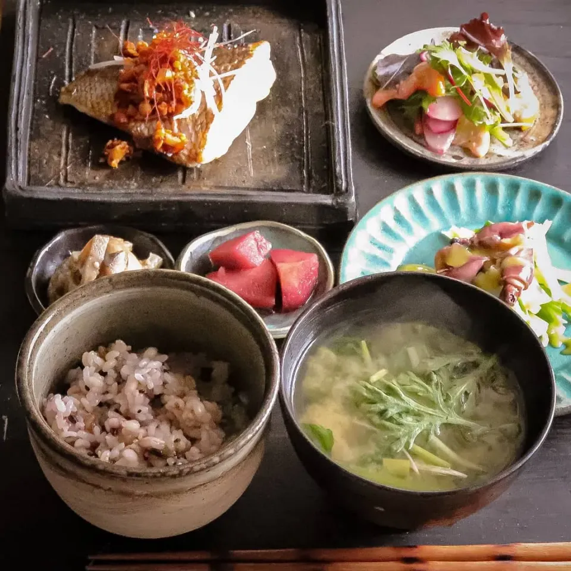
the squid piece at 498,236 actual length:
42 millimeters
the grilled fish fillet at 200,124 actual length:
119 millimeters
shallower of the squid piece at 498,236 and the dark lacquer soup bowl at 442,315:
the dark lacquer soup bowl
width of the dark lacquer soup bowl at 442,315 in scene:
118 millimeters
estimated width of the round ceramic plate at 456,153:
118 millimeters
